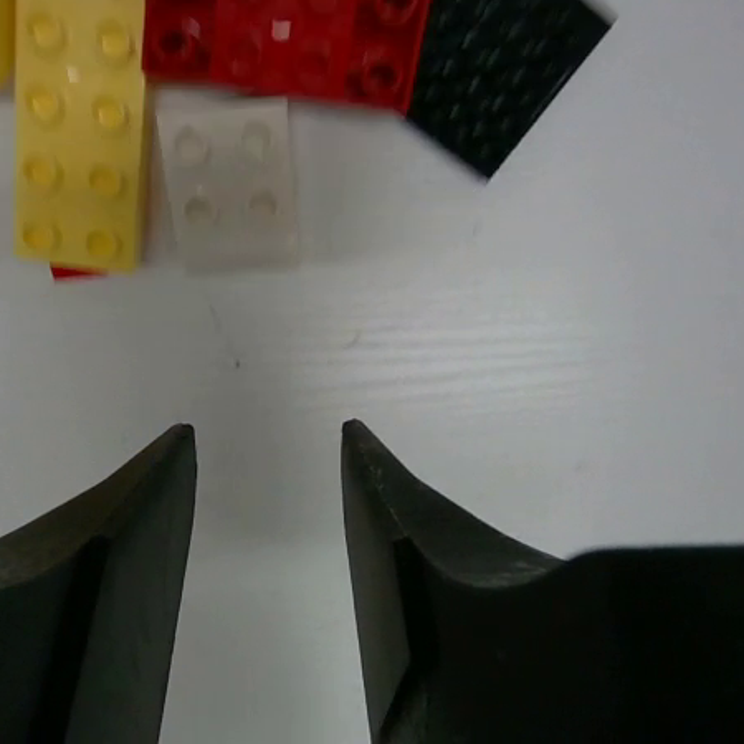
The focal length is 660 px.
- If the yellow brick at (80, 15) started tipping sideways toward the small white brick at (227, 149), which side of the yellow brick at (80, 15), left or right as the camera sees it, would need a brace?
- right
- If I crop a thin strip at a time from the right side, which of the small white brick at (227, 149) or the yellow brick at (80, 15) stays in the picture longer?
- the yellow brick
